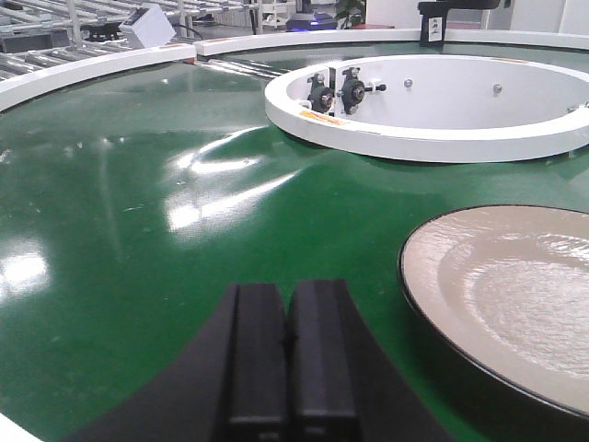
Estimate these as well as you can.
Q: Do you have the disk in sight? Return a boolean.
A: True
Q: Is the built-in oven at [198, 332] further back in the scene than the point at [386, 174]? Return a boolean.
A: I don't see a built-in oven.
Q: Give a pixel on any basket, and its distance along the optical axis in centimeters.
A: I can't tell, because I don't see any basket.
